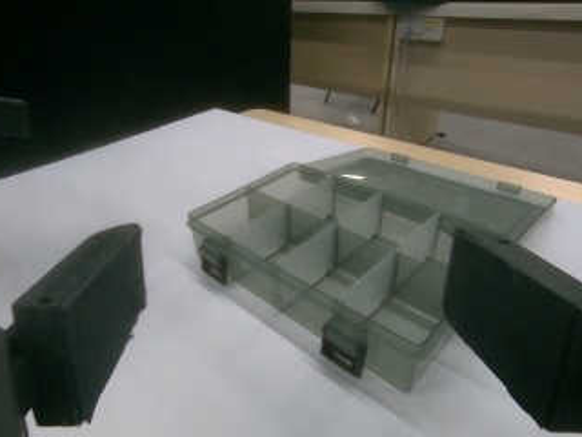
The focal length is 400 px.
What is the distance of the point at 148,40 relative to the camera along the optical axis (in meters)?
0.822

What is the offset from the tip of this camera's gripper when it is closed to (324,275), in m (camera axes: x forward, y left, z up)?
(0.186, -0.025, -0.036)

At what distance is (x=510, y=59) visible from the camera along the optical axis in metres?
1.409

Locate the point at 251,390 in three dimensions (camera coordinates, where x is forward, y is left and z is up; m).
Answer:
(0.220, 0.022, -0.096)

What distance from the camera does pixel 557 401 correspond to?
70mm

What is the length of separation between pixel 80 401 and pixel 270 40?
4.081ft

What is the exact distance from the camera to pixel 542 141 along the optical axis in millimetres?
1767

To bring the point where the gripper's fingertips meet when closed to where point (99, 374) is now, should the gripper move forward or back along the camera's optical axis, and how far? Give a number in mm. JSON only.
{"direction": "back", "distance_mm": 45}

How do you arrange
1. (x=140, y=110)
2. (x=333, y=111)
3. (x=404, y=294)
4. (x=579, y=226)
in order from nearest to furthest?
(x=404, y=294) < (x=579, y=226) < (x=140, y=110) < (x=333, y=111)

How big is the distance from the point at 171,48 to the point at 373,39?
1.067 metres

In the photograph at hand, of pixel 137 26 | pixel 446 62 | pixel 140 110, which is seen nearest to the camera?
pixel 137 26

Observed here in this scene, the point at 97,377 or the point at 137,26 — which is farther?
the point at 137,26

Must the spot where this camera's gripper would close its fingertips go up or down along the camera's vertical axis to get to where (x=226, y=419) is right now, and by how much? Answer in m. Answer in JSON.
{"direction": "down", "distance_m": 0.099}

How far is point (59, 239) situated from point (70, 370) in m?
0.338

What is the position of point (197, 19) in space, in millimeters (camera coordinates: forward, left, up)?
(913, 221, 470)

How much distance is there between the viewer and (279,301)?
0.862ft

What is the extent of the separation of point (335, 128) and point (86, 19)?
19.84 inches

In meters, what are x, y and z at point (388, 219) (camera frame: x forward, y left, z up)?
(0.337, -0.080, -0.001)

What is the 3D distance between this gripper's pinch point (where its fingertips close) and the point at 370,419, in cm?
14.0

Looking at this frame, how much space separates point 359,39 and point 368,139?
1308 millimetres

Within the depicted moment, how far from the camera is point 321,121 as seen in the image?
8.085ft

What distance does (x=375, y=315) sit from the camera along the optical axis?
10.36 inches

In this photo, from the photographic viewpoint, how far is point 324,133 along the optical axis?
0.617 meters

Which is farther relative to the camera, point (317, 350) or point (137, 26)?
point (137, 26)

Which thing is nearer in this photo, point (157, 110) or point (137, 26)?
point (137, 26)

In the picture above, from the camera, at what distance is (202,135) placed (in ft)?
1.832

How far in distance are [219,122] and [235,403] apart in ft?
1.529
